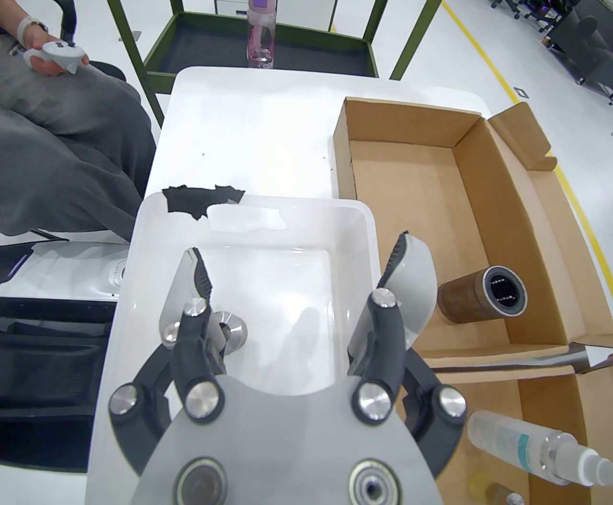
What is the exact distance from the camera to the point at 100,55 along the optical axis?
126.7 cm

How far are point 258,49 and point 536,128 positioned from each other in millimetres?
684

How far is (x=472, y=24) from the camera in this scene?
2.017m

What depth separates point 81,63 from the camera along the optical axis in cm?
39.3

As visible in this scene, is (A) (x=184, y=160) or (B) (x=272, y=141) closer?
(A) (x=184, y=160)

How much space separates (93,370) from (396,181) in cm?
72.8

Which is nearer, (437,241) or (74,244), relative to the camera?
(437,241)

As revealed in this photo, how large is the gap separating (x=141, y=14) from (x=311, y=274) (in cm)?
231.5

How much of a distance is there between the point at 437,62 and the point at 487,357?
7.223 ft

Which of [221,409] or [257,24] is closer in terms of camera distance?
[221,409]

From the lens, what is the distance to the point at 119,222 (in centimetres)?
47.3

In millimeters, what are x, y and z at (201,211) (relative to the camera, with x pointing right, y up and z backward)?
(-91, 28, -210)

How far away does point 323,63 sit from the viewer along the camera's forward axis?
72.7cm

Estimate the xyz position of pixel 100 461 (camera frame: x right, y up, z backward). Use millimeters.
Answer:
(-123, -135, -124)

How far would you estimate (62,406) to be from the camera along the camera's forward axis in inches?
17.22

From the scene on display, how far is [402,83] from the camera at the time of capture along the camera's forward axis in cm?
42.8

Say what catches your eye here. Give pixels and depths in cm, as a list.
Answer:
- boxes [407, 191]: 33.4 cm
- bin [316, 205]: 20.2 cm

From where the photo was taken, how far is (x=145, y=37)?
1.354 meters
